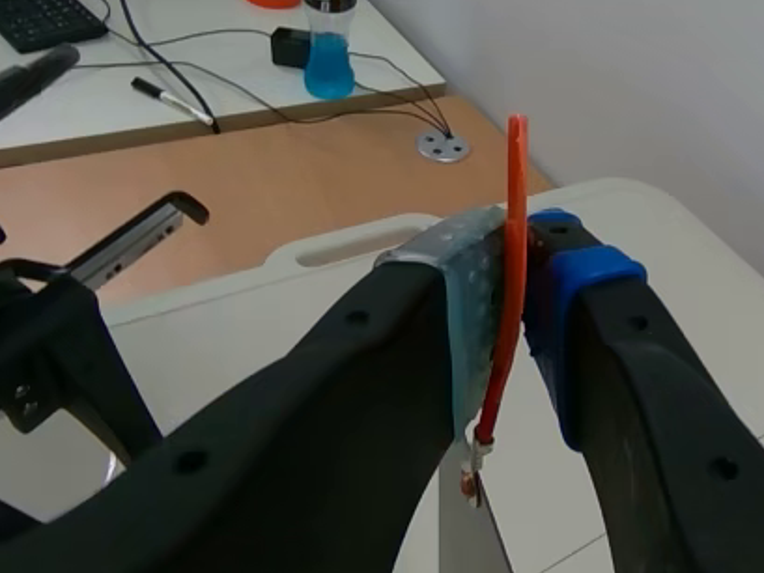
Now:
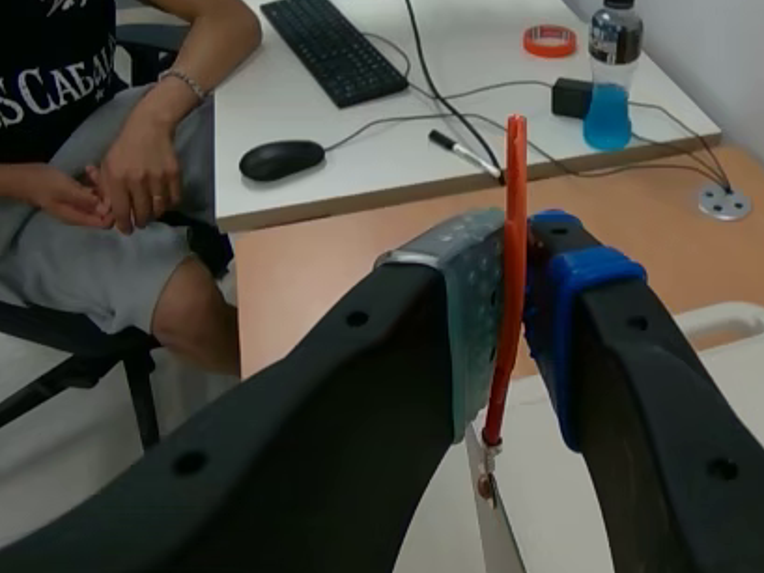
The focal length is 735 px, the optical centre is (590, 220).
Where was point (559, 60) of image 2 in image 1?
[282, 11]
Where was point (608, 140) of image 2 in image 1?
[330, 90]
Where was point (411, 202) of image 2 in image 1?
[112, 151]
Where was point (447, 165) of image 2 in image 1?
[153, 113]
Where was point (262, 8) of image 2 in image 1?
out of view
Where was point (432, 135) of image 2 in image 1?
[136, 82]
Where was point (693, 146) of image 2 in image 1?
[417, 96]
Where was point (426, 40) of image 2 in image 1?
out of view
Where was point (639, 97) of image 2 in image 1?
[361, 48]
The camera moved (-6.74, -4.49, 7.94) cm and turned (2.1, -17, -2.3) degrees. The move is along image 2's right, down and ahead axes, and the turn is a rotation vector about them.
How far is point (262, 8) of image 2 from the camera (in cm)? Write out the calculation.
Same point in image 1: out of view, so can't triangulate
Estimated depth ≈ 127.9 cm
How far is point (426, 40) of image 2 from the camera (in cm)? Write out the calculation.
Same point in image 1: out of view, so can't triangulate
Estimated depth ≈ 123.9 cm
